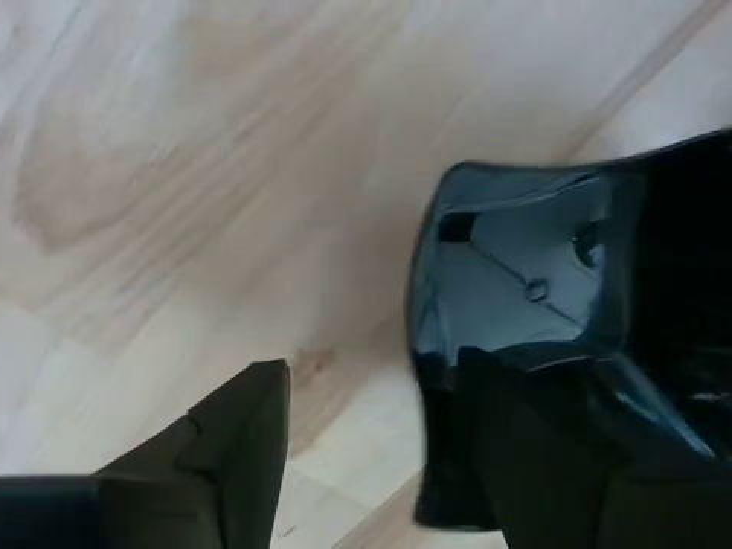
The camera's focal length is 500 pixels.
Where in the image can you see the small black dish? -> (593,290)
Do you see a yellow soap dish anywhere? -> no
